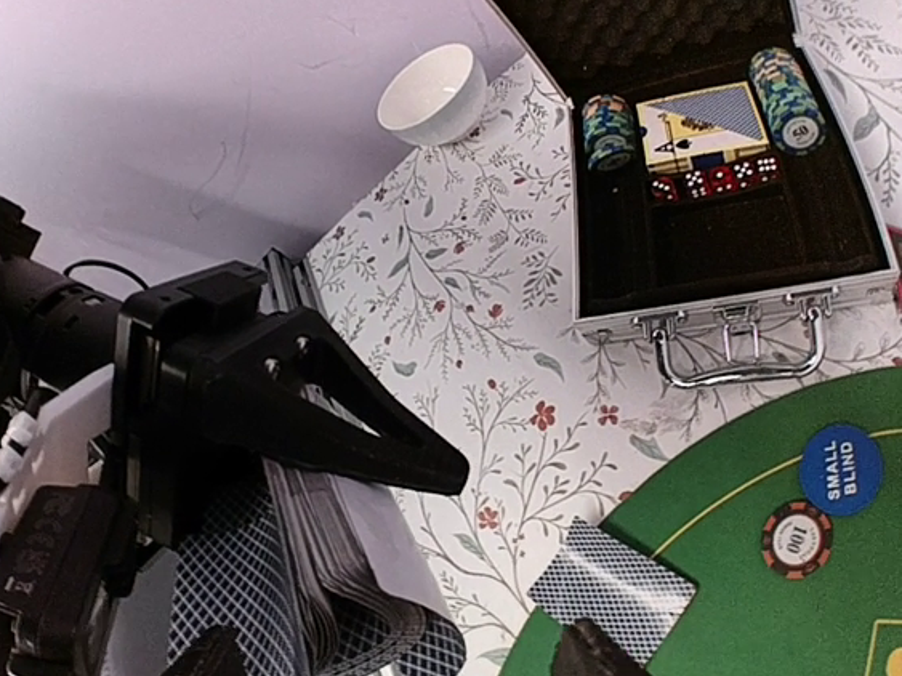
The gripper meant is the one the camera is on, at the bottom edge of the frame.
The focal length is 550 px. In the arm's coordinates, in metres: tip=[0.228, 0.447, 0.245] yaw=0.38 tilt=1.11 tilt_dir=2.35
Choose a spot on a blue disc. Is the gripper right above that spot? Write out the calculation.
Blue disc: pixel (843, 462)
Where the gripper would land: (663, 630)
Offset right in the image ~ 0.118 m
Offset up in the image ~ 0.062 m
Image right, in the arm's axes = (cos(yaw), sin(yaw)) = (cos(0.38), sin(0.38)) = (0.929, 0.371)
Image up, in the arm's axes = (-sin(yaw), cos(yaw)) = (-0.371, 0.929)
Move = offset right * image right + offset up * image up = 0.118 * (0.929, 0.371) + 0.062 * (-0.371, 0.929) = (0.087, 0.101) m
Goal = tip + move = (0.228, 0.447) + (0.087, 0.101) = (0.315, 0.548) m
Distance to move = sqrt(0.087**2 + 0.101**2) = 0.133 m
Lined up (within 0.02 m)? 0.133 >= 0.02, so no
